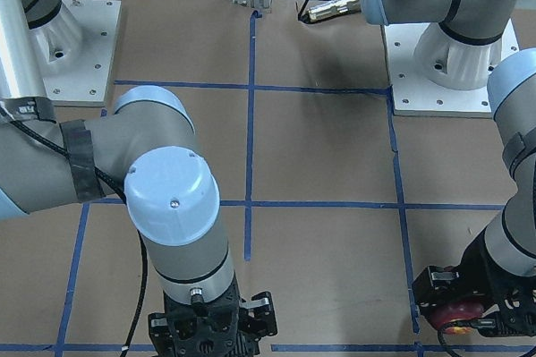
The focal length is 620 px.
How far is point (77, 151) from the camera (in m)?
0.569
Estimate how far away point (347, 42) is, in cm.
115.8
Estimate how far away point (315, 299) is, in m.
0.896
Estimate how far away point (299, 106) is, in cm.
108.0
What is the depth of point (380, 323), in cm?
88.6
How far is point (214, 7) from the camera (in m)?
1.185
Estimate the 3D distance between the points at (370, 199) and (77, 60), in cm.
56.6
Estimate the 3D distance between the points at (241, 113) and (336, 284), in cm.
35.4
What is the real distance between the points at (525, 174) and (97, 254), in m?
0.609
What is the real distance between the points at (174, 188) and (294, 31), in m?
0.750
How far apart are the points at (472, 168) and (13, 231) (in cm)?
72.7
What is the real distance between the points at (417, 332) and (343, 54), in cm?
54.8
